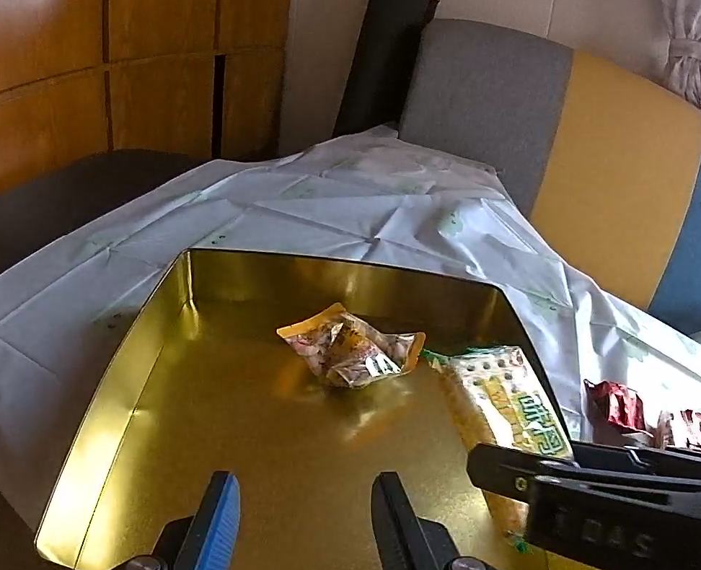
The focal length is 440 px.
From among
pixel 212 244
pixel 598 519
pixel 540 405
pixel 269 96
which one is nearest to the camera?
pixel 598 519

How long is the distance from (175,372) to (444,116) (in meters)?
0.957

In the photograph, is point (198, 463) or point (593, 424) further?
point (593, 424)

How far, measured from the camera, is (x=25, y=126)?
61.5cm

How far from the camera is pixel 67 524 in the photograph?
6.43 inches

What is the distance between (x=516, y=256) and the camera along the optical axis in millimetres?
545

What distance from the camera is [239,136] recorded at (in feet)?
4.263

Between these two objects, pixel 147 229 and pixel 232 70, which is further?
pixel 232 70

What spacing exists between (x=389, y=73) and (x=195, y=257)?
988mm

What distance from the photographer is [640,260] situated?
0.931 metres

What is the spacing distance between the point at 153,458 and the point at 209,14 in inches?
44.35

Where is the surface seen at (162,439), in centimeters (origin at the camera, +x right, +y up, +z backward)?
(-11.9, -9.6, -25.1)

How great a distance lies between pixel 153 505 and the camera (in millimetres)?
211

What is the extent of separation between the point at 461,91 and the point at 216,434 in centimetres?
101.9

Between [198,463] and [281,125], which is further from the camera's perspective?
[281,125]

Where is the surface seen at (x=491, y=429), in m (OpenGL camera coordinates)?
(0.062, -0.060, -0.177)

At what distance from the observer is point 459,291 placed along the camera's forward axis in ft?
1.234

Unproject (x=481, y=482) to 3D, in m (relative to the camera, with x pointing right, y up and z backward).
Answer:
(0.055, -0.077, -0.162)

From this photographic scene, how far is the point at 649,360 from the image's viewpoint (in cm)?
41.9

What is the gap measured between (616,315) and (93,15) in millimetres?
1007

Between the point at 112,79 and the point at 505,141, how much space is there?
2.925 ft

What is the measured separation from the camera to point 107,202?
1.808 feet

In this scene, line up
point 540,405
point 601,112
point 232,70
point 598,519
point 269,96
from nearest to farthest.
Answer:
1. point 598,519
2. point 540,405
3. point 601,112
4. point 232,70
5. point 269,96
